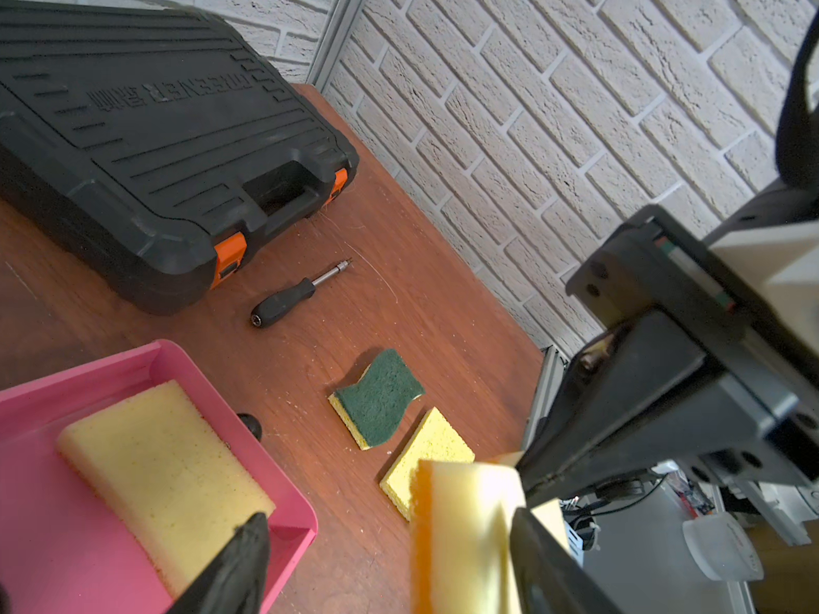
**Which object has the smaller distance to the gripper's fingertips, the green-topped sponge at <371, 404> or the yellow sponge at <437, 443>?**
The green-topped sponge.

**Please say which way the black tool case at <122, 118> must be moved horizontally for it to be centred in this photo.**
Right.

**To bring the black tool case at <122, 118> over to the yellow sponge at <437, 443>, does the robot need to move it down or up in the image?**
Down.

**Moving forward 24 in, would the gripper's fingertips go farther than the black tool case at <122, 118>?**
Yes.

